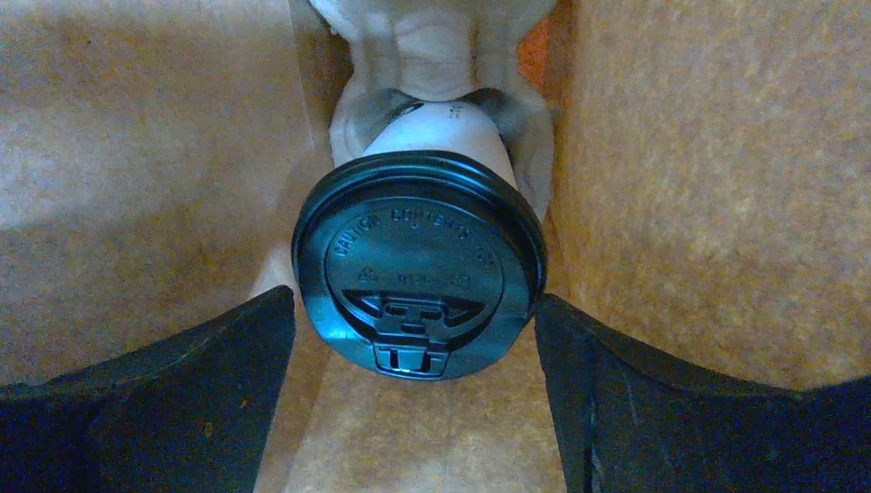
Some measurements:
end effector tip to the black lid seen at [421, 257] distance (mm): 21
